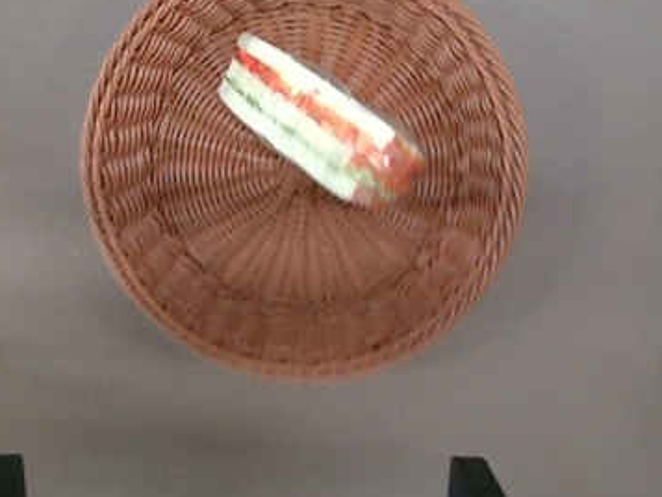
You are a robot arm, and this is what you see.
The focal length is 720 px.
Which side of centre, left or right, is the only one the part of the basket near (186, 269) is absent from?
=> right
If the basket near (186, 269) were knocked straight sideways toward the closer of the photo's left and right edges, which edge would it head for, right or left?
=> left
